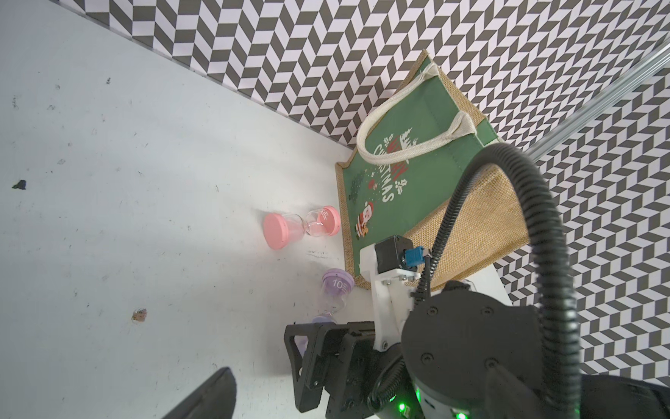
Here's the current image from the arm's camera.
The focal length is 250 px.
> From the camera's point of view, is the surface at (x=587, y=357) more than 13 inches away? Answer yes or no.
Yes.
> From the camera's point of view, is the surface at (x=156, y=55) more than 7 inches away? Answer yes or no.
Yes.
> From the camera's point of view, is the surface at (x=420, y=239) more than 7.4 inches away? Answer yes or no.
Yes.
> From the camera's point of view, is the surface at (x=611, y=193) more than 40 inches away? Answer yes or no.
No.
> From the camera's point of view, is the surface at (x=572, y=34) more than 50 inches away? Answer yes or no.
No.
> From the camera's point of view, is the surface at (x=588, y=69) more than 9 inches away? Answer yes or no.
Yes.
